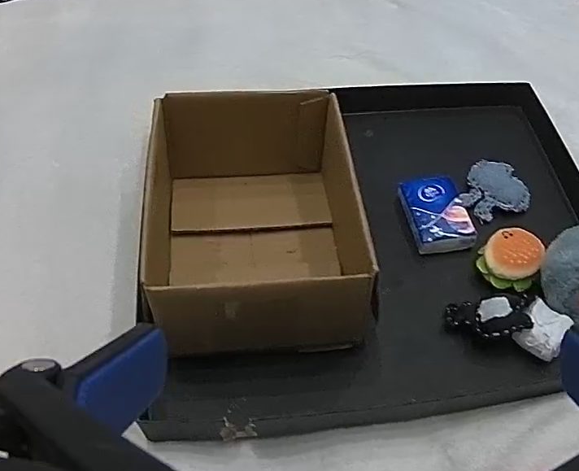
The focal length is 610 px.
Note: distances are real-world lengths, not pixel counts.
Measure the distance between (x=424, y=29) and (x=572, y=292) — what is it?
0.464 m

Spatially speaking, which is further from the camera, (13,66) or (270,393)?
(13,66)

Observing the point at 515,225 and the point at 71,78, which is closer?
the point at 515,225

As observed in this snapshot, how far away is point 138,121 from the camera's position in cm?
64.2

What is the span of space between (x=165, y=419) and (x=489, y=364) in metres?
0.248

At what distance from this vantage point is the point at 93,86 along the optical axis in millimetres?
683

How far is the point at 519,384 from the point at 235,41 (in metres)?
0.543

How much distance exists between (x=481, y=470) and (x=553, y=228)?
10.01 inches

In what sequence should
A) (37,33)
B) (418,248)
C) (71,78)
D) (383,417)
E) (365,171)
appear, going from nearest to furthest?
(383,417) < (418,248) < (365,171) < (71,78) < (37,33)

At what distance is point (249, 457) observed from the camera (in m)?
0.412

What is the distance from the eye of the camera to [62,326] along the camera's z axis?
47.3cm

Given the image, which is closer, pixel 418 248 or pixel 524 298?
pixel 524 298

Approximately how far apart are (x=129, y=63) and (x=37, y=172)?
0.670 ft

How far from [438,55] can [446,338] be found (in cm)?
41.5

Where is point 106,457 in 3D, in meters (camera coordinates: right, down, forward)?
(-0.024, 0.029, 0.073)

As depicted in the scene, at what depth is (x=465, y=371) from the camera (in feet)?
1.475

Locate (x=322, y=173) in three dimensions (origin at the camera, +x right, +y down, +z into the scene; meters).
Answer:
(0.030, -0.056, 0.554)

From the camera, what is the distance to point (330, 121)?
0.504m

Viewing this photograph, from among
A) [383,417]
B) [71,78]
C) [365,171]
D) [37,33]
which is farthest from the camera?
[37,33]

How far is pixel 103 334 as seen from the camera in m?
0.469

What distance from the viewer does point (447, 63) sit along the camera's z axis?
2.373 feet

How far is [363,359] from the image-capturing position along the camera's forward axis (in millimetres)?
456

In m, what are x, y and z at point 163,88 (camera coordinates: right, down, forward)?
(-0.148, -0.168, 0.681)
